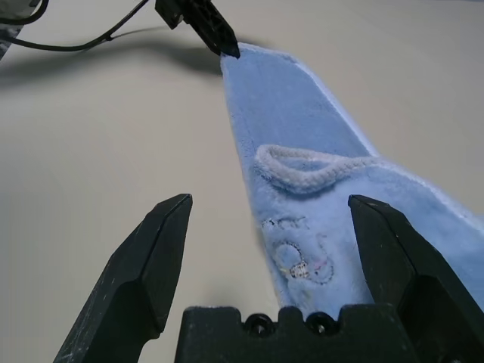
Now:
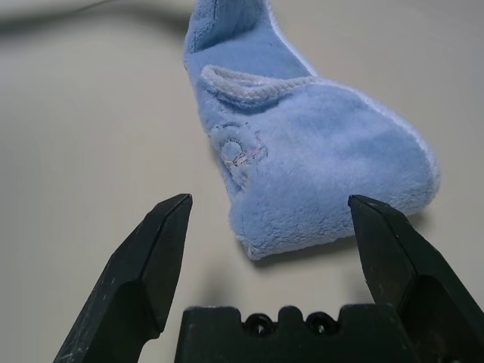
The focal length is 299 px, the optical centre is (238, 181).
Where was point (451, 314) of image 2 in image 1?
on the gripper
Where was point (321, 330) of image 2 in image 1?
on the gripper
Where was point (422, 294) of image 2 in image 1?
on the gripper
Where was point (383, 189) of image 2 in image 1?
hidden
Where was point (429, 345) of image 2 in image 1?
on the gripper
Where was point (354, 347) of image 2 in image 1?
on the gripper
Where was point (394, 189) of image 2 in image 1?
hidden
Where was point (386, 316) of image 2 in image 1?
on the gripper
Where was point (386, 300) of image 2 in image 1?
on the gripper
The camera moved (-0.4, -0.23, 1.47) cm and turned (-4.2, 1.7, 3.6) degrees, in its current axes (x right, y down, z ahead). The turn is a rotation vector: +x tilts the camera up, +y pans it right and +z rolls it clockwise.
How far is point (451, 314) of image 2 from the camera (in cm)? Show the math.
In image 1: it moves with the camera, so can't triangulate
Estimated depth ≈ 6.7 cm
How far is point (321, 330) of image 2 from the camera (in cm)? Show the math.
In image 1: it moves with the camera, so can't triangulate
Estimated depth ≈ 6.3 cm
